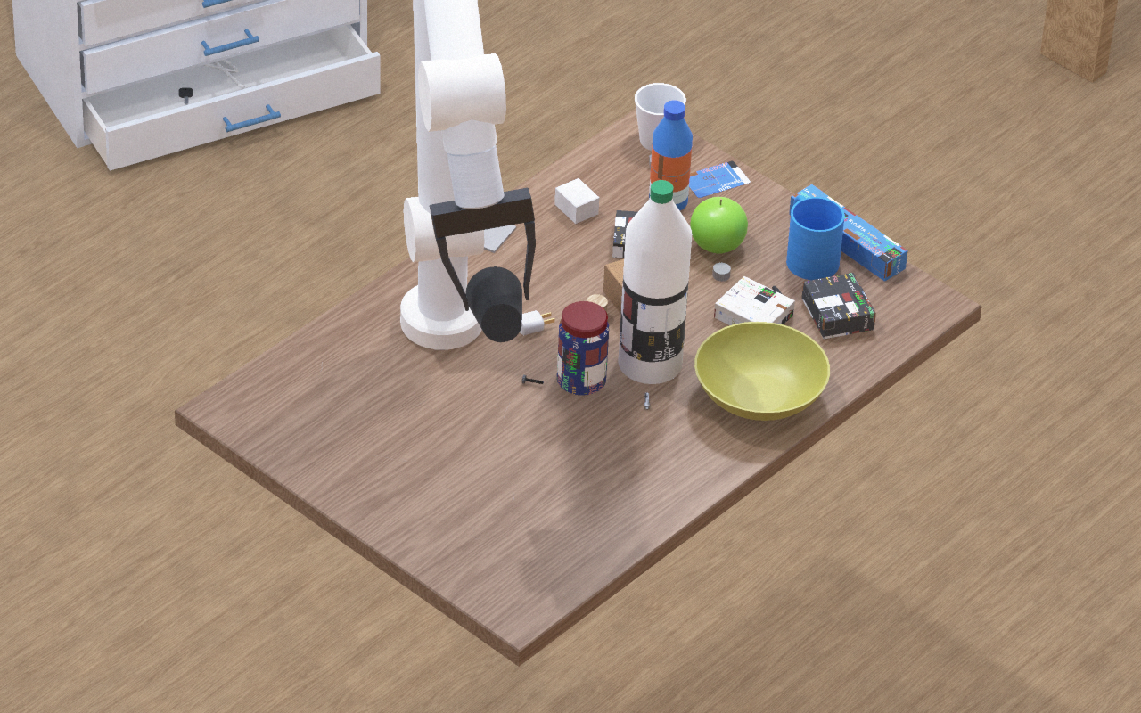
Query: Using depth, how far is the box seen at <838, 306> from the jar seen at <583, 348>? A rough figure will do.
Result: 40 cm
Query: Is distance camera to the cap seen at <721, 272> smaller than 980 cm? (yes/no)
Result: yes
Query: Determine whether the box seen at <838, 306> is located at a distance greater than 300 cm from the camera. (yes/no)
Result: yes
